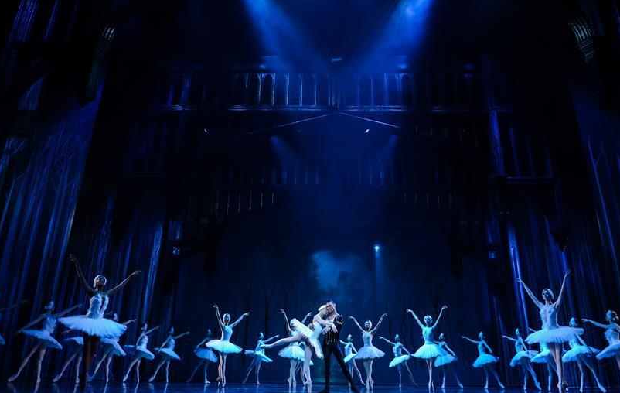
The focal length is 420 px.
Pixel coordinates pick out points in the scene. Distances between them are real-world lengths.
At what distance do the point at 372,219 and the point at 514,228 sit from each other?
5.62 m

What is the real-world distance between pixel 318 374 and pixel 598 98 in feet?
41.7

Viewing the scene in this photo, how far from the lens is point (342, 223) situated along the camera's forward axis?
56.4ft

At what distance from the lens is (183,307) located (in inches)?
627

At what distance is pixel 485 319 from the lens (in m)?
15.4

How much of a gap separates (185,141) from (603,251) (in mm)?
11464

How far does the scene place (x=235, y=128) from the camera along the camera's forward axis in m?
14.0

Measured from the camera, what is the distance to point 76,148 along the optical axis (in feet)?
33.5

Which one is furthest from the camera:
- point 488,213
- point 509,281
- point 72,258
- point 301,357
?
point 488,213

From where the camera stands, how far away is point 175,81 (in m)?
14.3

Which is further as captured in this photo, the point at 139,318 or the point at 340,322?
the point at 139,318

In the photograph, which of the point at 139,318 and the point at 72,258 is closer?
the point at 72,258

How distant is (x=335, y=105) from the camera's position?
13.8 m

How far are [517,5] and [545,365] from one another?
10157 mm

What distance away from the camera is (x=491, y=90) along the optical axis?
535 inches

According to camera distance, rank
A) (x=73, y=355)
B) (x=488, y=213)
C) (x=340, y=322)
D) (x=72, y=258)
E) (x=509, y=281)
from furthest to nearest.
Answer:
1. (x=488, y=213)
2. (x=509, y=281)
3. (x=73, y=355)
4. (x=340, y=322)
5. (x=72, y=258)

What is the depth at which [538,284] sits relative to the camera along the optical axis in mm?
12243

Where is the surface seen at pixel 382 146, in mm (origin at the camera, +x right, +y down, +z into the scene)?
(2649, -1826, 15296)

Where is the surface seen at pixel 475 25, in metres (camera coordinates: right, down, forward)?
(5.21, -5.38, 13.13)

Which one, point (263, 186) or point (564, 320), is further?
point (263, 186)

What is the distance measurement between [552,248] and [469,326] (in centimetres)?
510

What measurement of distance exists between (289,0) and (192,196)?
23.8 ft

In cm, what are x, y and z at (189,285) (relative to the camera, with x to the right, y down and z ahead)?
(-468, 343, 1633)
